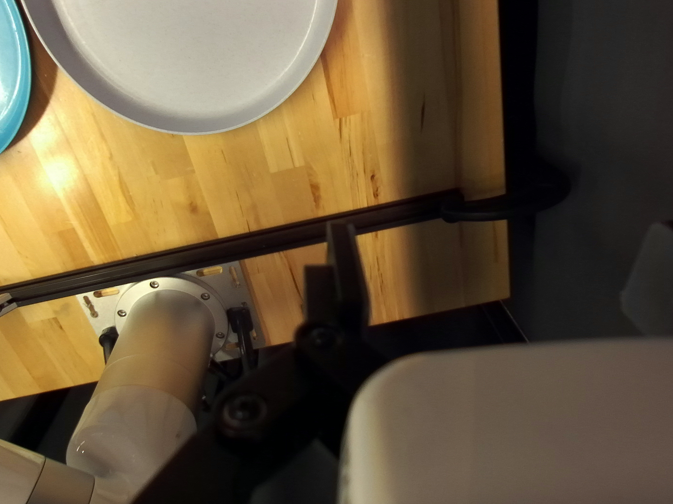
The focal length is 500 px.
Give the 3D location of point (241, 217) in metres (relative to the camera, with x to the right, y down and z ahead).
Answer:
(-0.098, -0.036, 0.503)

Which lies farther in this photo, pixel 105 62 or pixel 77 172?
pixel 77 172

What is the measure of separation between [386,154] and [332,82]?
0.087m

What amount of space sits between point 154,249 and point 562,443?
19.58 inches

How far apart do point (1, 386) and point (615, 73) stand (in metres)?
0.743

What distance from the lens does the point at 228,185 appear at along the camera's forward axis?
1.591 ft

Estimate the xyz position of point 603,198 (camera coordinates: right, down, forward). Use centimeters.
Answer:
(25.7, -5.3, 50.8)

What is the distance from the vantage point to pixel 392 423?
2.74 inches

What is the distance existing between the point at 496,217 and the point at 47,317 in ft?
1.621

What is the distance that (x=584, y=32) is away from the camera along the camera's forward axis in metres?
0.477

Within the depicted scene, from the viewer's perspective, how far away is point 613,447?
0.066 m

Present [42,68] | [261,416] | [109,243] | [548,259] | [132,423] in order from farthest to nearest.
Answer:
[548,259]
[109,243]
[42,68]
[132,423]
[261,416]

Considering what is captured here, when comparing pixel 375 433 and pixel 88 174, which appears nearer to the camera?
pixel 375 433

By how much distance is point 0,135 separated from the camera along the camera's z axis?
0.427m

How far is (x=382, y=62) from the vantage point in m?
0.443

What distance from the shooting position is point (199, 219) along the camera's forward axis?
500 millimetres

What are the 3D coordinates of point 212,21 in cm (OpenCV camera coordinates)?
(-10.4, -19.4, 40.8)

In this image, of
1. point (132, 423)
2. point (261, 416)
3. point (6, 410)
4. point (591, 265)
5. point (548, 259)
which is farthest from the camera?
point (6, 410)

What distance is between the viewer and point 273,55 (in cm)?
42.6

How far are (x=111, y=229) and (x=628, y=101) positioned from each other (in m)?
0.492

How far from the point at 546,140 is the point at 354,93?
0.254 m

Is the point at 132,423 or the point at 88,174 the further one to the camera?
the point at 88,174

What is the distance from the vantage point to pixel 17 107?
1.362 feet
